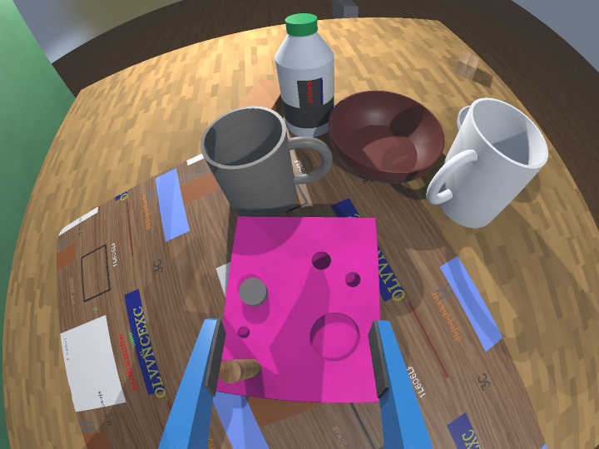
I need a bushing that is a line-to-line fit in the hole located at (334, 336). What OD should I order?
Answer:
33 mm
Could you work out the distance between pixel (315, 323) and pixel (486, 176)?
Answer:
175 mm
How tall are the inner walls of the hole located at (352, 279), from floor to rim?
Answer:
6 mm
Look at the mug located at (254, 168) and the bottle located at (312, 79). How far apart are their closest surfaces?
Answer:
53 mm
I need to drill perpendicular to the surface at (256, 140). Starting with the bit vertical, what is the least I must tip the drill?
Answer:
90 degrees
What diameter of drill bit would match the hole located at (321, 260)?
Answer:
14 mm
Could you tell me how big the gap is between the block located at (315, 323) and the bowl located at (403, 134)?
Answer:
57 mm
